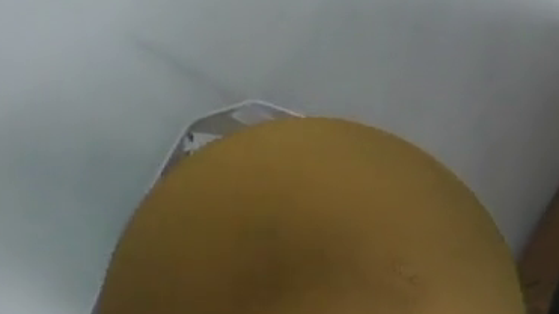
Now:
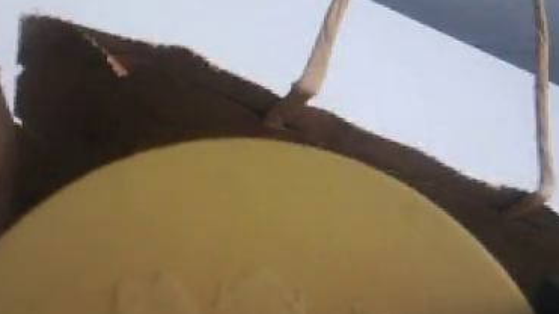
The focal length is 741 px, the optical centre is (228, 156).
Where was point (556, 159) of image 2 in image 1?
out of view
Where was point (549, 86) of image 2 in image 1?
out of view
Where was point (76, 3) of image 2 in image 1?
out of view
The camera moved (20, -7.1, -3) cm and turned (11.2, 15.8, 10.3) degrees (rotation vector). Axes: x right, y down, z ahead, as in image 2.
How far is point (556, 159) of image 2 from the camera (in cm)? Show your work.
In image 1: out of view, so can't triangulate
Estimated depth ≈ 56.0 cm
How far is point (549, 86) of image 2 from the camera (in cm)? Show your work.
In image 1: out of view, so can't triangulate
Estimated depth ≈ 58.4 cm
